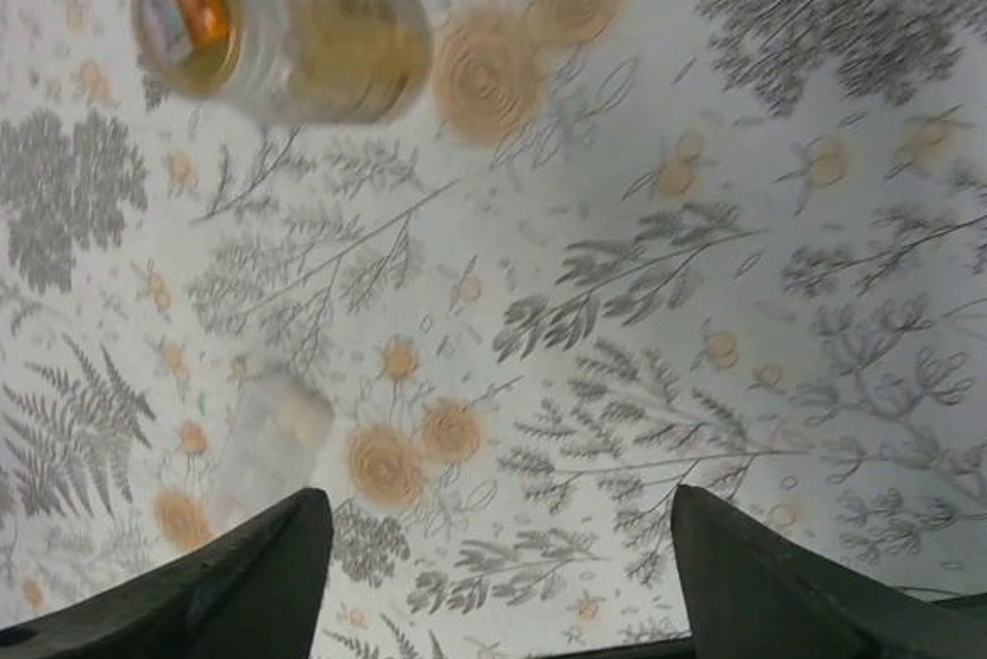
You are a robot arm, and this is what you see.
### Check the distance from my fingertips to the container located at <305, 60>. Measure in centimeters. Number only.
14.5

